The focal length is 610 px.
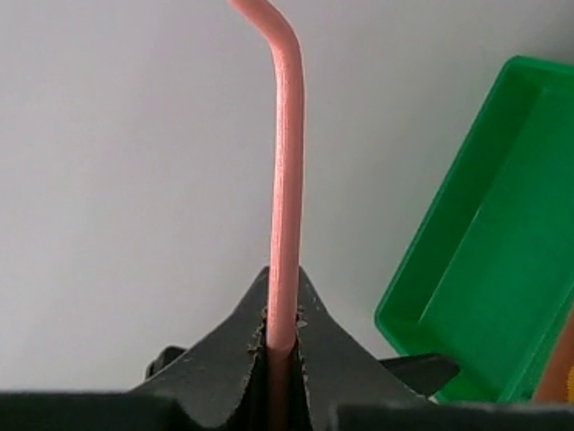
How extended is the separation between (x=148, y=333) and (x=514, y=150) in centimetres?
48.8

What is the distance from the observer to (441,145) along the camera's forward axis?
0.729 metres

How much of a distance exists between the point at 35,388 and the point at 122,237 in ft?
0.670

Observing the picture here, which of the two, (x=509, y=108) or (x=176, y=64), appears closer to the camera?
(x=176, y=64)

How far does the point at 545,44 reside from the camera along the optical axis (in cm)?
71.9

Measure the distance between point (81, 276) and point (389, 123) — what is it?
38.1 cm

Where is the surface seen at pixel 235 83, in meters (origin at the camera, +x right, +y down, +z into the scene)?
(-0.053, -0.138, 0.631)

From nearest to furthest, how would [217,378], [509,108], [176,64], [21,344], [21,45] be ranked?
[217,378], [21,45], [176,64], [21,344], [509,108]

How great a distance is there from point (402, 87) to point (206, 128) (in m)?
0.228

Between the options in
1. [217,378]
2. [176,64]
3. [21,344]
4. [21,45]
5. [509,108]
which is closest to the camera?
[217,378]

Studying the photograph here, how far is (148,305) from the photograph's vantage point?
0.695m

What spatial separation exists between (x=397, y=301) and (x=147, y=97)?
0.396 metres

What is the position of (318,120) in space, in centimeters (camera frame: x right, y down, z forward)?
(3.5, -10.5, 67.2)

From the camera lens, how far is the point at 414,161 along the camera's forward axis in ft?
2.382

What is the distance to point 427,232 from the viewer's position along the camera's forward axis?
75.2 centimetres

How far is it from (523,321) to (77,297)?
0.479 meters

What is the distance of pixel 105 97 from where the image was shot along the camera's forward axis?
1.962 feet

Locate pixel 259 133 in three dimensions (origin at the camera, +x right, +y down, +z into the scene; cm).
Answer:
(-3.0, -8.9, 65.8)

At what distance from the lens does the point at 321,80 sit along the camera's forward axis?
656 millimetres

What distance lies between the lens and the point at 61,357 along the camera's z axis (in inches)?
27.08

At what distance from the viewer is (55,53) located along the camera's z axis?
0.570m

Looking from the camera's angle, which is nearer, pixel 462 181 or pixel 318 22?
pixel 318 22
